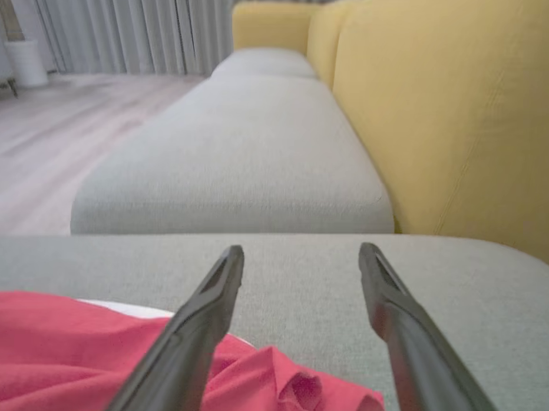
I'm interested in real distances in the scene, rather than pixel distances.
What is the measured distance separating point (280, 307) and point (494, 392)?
0.545ft

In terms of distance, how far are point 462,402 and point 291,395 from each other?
0.107m

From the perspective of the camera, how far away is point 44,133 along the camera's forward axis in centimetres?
172.2

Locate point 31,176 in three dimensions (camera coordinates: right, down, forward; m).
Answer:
(-1.014, -0.121, 1.281)

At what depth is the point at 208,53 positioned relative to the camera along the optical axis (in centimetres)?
320.9

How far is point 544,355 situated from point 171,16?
3.657 metres

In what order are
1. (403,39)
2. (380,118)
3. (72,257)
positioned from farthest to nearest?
(380,118), (403,39), (72,257)

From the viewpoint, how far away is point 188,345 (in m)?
0.069

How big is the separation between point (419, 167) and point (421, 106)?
0.354 feet

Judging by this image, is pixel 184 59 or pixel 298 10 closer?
pixel 298 10

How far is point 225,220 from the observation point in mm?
456

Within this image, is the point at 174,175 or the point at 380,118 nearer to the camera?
the point at 174,175

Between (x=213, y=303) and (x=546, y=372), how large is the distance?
26.4 centimetres

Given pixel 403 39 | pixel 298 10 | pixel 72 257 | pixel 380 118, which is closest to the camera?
pixel 72 257

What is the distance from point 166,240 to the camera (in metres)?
0.339

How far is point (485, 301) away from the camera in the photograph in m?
0.248

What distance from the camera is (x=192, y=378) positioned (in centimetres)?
6.5

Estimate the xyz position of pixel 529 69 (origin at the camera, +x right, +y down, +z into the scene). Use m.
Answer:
(0.308, -0.166, 0.333)

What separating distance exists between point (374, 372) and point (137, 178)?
1.498 feet

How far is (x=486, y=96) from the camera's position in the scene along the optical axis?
36.7 centimetres

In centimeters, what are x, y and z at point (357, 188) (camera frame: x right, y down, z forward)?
(14.3, -2.9, 49.8)

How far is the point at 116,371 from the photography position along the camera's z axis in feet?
0.545
